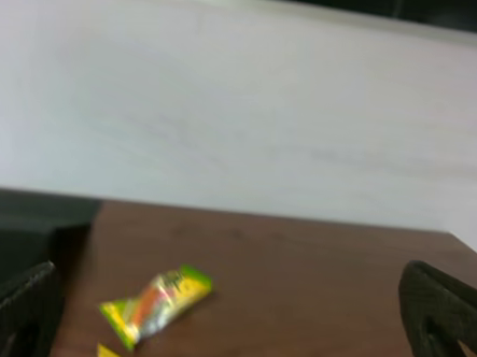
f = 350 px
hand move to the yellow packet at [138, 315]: left 3.4 in, then down 8.3 in, then forward 7.0 in
